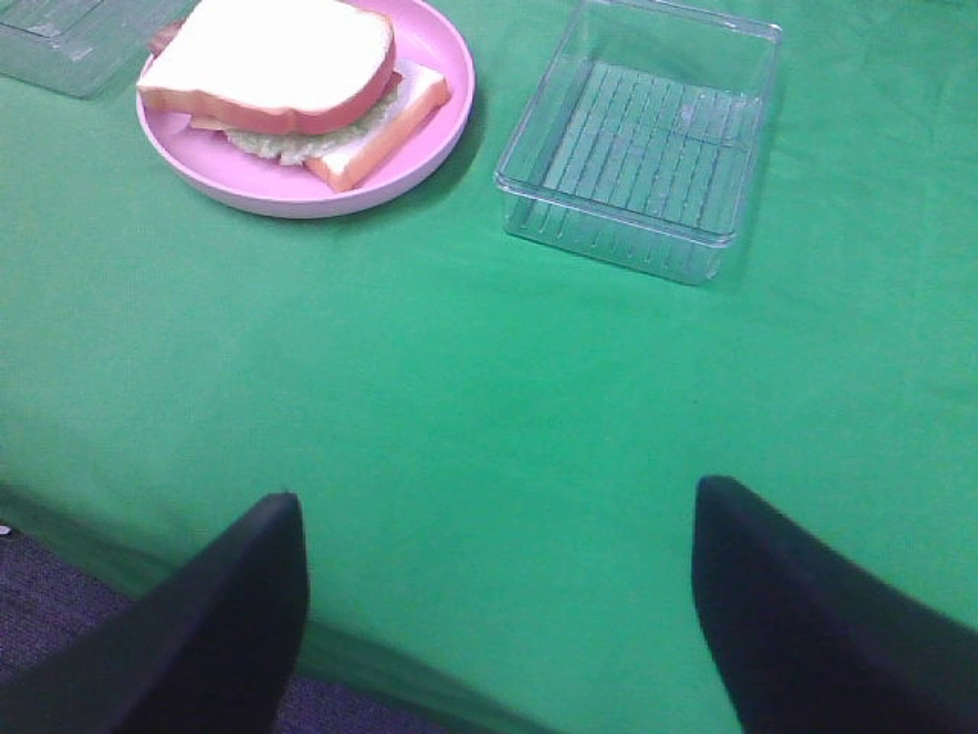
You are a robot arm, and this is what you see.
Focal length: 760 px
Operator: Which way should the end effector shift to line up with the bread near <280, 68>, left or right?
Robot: Left.
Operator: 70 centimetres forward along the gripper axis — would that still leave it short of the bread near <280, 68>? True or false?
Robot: False.
